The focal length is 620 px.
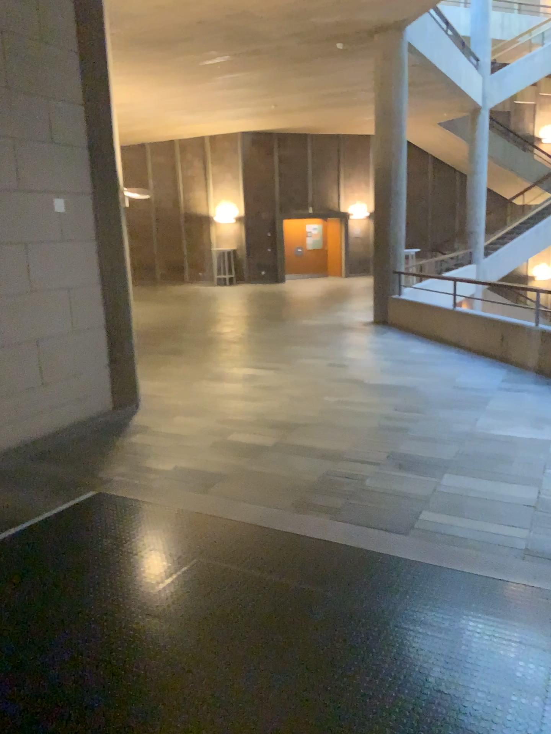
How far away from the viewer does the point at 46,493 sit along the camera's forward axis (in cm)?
407

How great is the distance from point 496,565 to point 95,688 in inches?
76.7

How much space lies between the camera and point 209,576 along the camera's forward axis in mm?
2941

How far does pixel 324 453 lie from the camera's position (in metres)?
4.66

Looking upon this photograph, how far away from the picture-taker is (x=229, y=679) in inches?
87.7

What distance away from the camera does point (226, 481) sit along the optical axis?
13.6 feet

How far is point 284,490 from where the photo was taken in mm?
4012

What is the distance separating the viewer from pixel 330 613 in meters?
2.63

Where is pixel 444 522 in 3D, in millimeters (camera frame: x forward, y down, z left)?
(3514, 931, -973)

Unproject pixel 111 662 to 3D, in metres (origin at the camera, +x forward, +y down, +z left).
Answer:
(2.33, 1.15, 0.61)

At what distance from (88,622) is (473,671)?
154cm

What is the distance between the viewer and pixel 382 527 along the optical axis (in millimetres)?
3465

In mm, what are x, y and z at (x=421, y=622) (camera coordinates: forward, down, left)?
(2561, 1096, -614)

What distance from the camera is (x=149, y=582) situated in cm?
289

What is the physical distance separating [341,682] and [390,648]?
282mm
